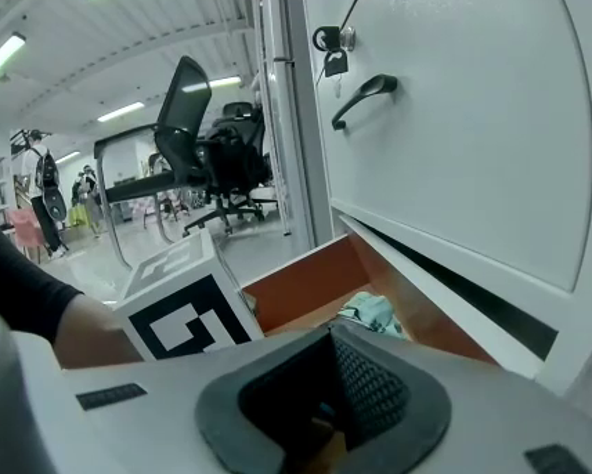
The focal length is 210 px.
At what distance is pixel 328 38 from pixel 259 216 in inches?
68.58

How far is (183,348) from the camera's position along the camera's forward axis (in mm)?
113

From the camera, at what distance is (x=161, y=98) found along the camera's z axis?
4.00 meters

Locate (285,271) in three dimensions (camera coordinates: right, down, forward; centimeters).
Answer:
(-1.7, 5.4, 32.6)

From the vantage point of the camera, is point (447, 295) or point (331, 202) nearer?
point (447, 295)

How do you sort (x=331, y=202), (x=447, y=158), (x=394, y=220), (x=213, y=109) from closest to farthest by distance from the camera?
(x=447, y=158), (x=394, y=220), (x=331, y=202), (x=213, y=109)

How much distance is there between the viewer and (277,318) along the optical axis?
0.35 metres

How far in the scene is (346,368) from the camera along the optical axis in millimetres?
87

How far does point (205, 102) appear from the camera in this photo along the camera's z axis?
3.543 feet

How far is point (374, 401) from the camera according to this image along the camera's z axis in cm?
6.8

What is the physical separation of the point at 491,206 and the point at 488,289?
3.4cm

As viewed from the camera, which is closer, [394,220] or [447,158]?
[447,158]

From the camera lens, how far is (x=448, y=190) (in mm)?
79

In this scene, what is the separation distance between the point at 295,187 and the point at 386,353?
0.58 meters

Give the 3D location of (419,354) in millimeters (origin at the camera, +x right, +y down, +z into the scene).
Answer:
(48, 49, 69)

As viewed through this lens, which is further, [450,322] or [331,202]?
[331,202]

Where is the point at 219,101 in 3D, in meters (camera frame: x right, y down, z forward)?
(-1.672, -2.757, 3.790)

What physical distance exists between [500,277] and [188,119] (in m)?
1.30

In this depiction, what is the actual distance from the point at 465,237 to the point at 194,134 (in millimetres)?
1398

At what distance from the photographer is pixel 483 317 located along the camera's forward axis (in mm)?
68

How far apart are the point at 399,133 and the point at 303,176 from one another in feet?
1.72

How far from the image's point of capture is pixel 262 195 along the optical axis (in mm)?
2439

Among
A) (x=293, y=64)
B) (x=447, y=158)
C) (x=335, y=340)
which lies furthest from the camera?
(x=293, y=64)
